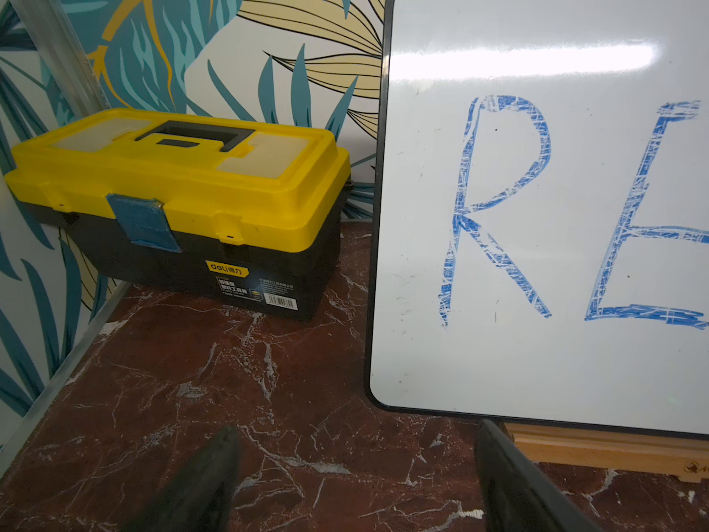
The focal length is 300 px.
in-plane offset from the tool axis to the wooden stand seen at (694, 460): Right 26.3 cm, down 14.4 cm.
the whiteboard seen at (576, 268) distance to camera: 22.3 cm.
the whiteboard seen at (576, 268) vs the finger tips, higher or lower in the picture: Higher.
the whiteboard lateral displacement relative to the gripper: Right 16.5 cm.
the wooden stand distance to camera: 23.1 cm.
